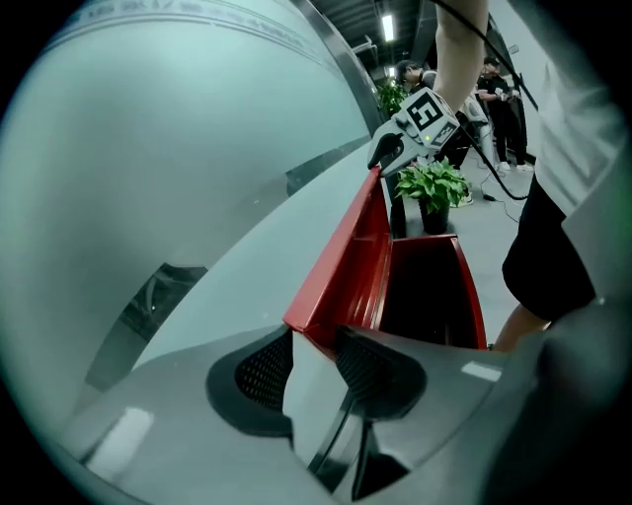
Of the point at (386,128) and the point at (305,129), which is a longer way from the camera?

the point at (305,129)

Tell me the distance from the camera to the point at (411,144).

0.220 meters

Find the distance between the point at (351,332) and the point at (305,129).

0.414 meters

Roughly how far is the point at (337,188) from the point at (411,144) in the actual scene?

0.230 meters

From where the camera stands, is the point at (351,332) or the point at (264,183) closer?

the point at (351,332)

